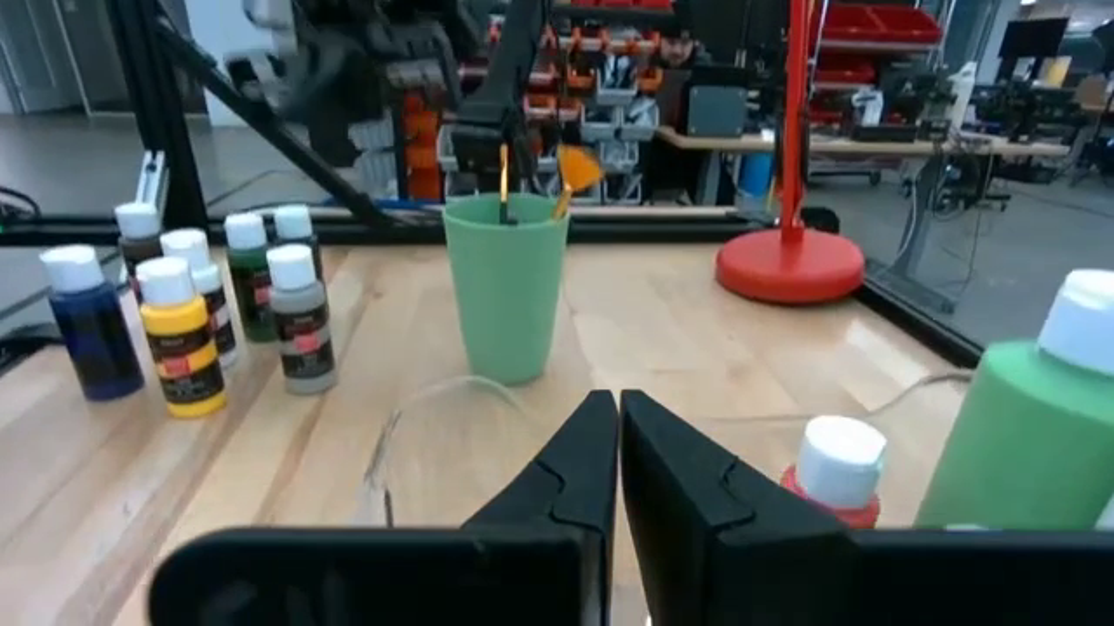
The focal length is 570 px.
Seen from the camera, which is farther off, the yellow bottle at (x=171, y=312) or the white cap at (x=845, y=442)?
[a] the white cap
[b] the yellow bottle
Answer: b
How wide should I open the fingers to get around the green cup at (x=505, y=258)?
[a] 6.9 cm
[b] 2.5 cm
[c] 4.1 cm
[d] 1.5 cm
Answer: a
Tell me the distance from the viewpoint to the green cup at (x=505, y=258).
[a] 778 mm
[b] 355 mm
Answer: b
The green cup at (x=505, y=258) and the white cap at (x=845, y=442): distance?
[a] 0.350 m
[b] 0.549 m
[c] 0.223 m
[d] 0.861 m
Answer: c
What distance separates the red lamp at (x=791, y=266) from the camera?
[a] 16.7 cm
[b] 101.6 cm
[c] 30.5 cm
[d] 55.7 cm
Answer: d
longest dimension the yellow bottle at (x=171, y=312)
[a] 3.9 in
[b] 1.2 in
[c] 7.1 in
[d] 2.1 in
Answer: a
